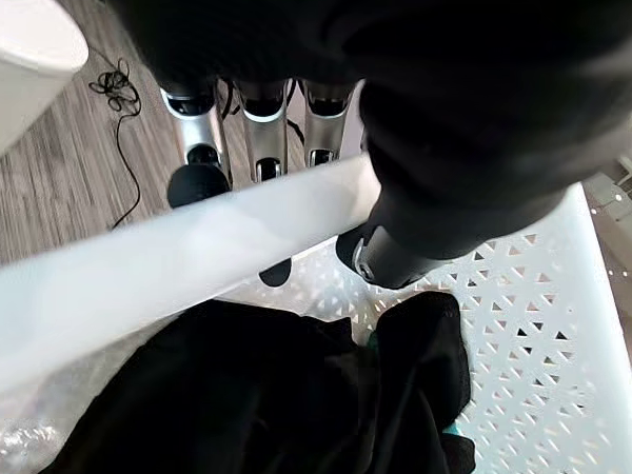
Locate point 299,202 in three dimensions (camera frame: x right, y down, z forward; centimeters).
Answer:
(-0.5, -1.1, 10.6)

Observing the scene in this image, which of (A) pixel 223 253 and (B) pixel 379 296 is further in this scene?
(B) pixel 379 296

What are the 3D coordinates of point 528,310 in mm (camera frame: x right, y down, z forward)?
(117, 41, 182)

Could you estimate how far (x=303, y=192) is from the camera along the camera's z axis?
0.107 m

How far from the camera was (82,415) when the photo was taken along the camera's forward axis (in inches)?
5.79

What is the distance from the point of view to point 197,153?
0.377ft

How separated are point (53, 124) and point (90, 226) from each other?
386 millimetres

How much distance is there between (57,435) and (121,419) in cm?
2.5

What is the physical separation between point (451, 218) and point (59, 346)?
99 millimetres

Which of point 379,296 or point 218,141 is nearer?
point 218,141

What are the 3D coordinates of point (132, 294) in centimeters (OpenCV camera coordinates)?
(-4.8, 1.5, 8.4)

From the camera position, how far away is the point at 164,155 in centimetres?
139.9

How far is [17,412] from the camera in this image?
127 mm

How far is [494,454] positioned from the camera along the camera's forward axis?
210mm

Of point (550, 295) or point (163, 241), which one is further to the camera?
point (550, 295)

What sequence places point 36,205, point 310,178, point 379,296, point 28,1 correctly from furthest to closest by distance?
point 36,205 → point 28,1 → point 379,296 → point 310,178

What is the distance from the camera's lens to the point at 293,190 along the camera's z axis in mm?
106

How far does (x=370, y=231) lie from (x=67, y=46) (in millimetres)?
911

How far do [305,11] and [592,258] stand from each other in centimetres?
17.9

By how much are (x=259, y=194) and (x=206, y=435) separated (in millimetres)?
115

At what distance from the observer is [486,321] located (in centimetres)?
20.1

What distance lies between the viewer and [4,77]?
60.2cm

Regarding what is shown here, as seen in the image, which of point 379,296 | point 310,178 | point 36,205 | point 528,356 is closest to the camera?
point 310,178
